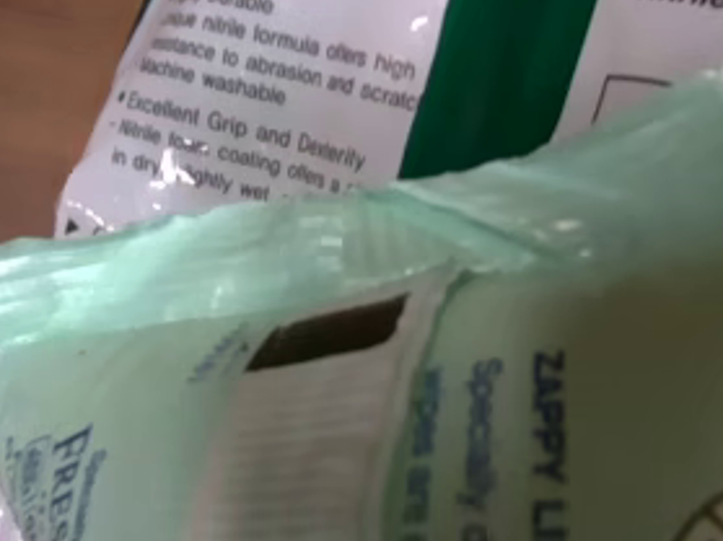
the spot at [9, 236] range from camera (millimetres) = 308
the spot at [120, 40] camera range (millimetres) = 311
camera depth of the spot at [29, 210] (millimetres) = 309
the spot at [94, 47] to the spot at [9, 236] dist (millimetres) = 71
lens-to-spot at [94, 47] distance (millimetres) = 310
